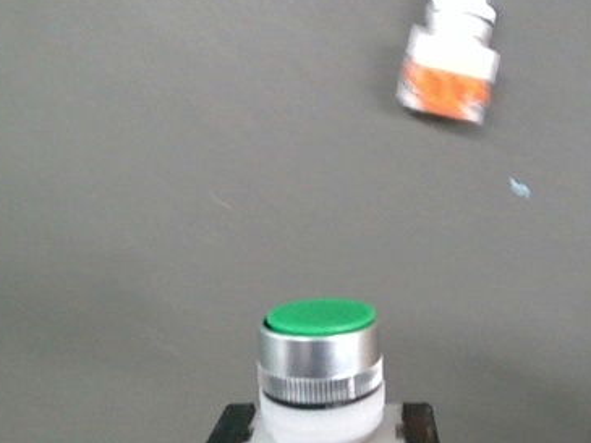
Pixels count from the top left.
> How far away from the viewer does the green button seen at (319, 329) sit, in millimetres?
131 millimetres
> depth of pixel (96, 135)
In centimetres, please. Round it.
34 centimetres
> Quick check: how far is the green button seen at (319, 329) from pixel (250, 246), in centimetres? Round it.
21 centimetres
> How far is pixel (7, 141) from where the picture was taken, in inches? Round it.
14 inches
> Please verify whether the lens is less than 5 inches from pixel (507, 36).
no
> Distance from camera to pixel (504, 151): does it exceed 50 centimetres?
no
